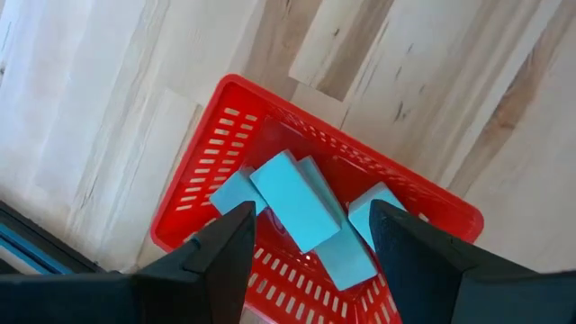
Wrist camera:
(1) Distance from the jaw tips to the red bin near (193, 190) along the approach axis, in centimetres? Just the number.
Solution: 7.4
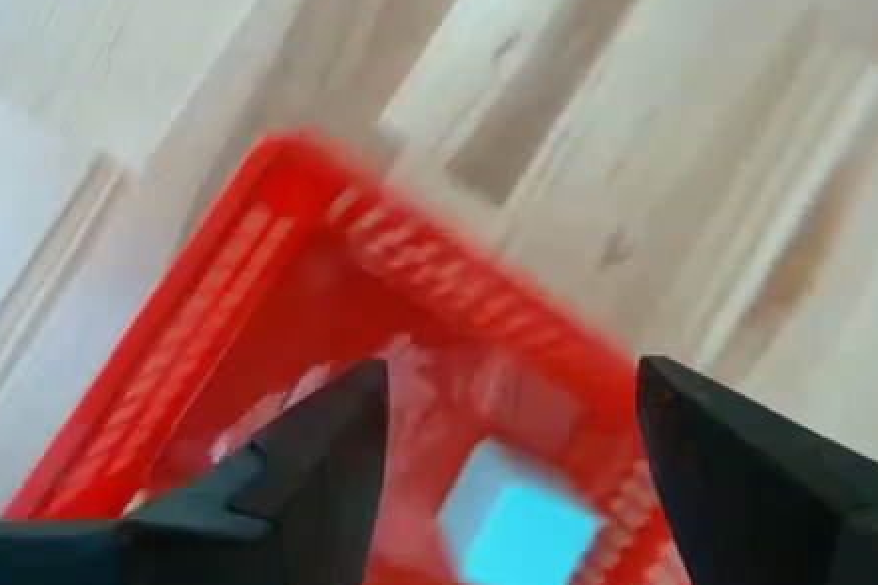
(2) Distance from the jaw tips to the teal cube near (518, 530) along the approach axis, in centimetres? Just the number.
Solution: 3.8
